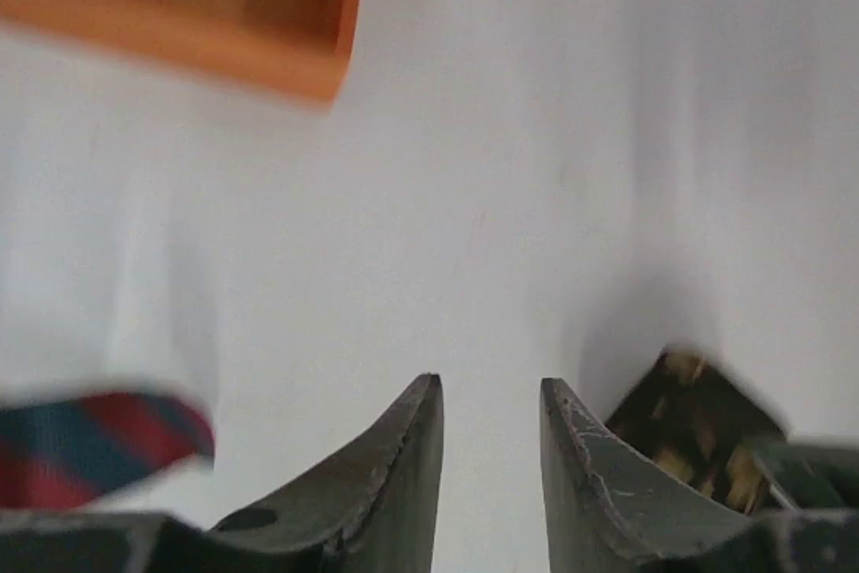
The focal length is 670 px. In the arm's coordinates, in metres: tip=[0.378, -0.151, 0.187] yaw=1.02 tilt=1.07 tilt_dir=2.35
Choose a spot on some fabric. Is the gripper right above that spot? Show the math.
Fabric: pixel (41, 456)
Spot straight below the gripper: (334, 396)
Gap right in the image ≈ -0.094 m
Gap up in the image ≈ -0.017 m
Image right, in the arm's axes = (cos(yaw), sin(yaw)) = (cos(1.02), sin(1.02)) = (0.523, 0.852)
Image up, in the arm's axes = (-sin(yaw), cos(yaw)) = (-0.852, 0.523)
Move = gap right * image right + gap up * image up = -0.094 * (0.523, 0.852) + (-0.017) * (-0.852, 0.523) = (-0.035, -0.089) m
New position = tip + move = (0.378, -0.151) + (-0.035, -0.089) = (0.343, -0.240) m
Distance to move = sqrt((-0.035)^2 + (-0.089)^2) = 0.096 m
Lined up (within 0.02 m)? 0.096 >= 0.02, so no
